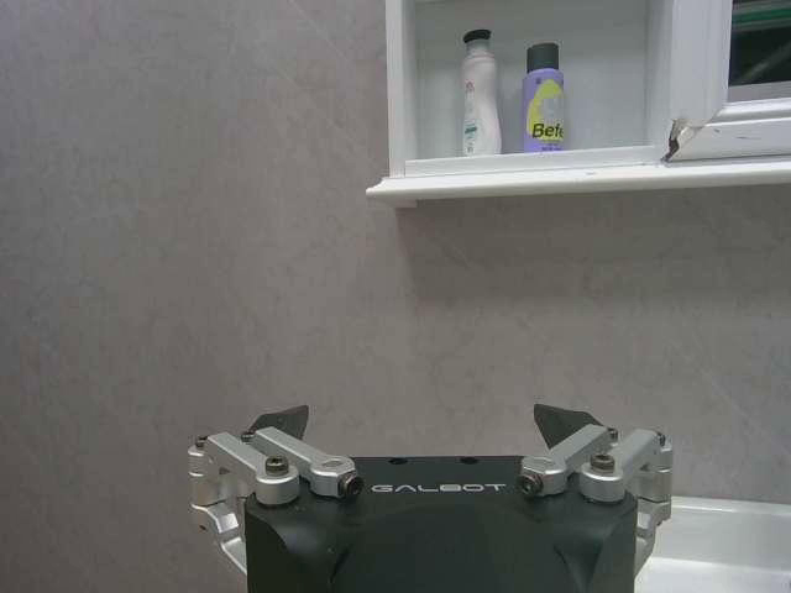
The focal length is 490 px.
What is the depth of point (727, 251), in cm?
54.5
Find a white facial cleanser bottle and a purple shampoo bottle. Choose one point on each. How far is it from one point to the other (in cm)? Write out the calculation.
White facial cleanser bottle: pixel (481, 93), depth ≈ 54.8 cm
Purple shampoo bottle: pixel (544, 100), depth ≈ 52.2 cm
Gap in the image plane ≈ 6.6 cm
Depth gap = 54.8 - 52.2 = 2.6 cm
Distance = √(gap in the image plane² + depth gap²) = √(6.6² + 2.6²) = 7.1 cm
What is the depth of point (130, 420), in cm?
76.7
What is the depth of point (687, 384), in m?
0.571
